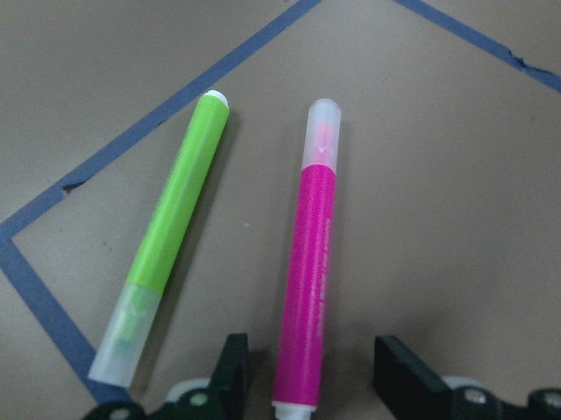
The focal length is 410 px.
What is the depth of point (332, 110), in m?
0.188
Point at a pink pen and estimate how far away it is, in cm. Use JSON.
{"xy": [301, 346], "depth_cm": 14.2}
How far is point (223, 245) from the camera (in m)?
0.175
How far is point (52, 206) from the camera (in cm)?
18.8
